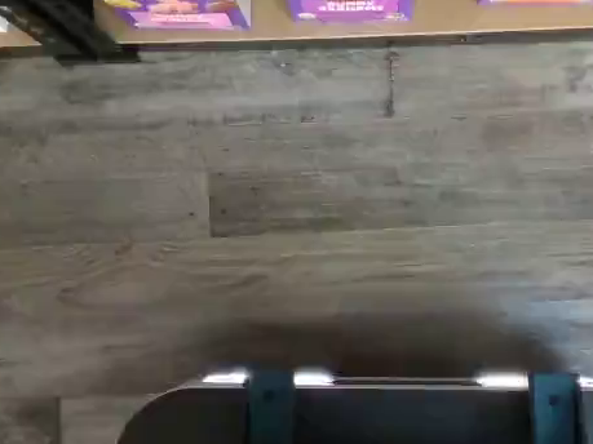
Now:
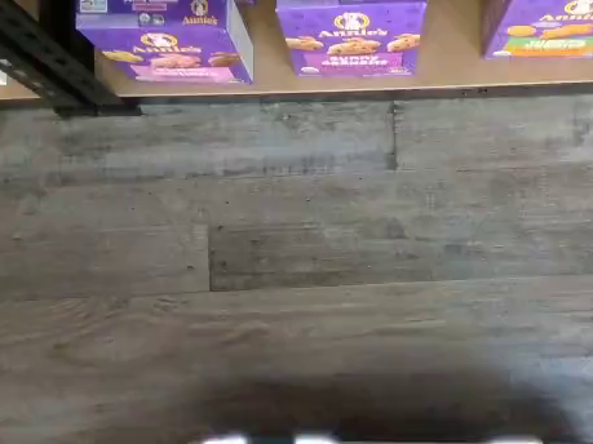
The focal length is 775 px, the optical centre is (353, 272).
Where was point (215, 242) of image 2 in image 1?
[215, 189]
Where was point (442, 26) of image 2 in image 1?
out of view
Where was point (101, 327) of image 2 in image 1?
[106, 271]
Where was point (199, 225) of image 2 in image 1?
[199, 172]
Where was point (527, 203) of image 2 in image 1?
[522, 149]
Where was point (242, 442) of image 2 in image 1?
[243, 375]
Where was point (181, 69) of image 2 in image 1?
[179, 15]
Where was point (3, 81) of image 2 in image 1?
[4, 29]
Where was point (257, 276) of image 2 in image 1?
[257, 222]
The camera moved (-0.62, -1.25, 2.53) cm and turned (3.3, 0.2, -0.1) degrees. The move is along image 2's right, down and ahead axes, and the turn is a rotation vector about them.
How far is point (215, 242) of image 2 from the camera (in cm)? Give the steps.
Same point in image 1: (215, 189)
Lens distortion: small
Without the rotation = (215, 189) rotated by (-3.3, -0.2, 0.1) degrees = (213, 234)
Parallax in y = 234 - 242 = -8 px, too small to triangulate
Depth: about 97.2 cm
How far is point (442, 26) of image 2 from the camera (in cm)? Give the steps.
Same point in image 1: out of view, so can't triangulate
Depth: about 91.4 cm
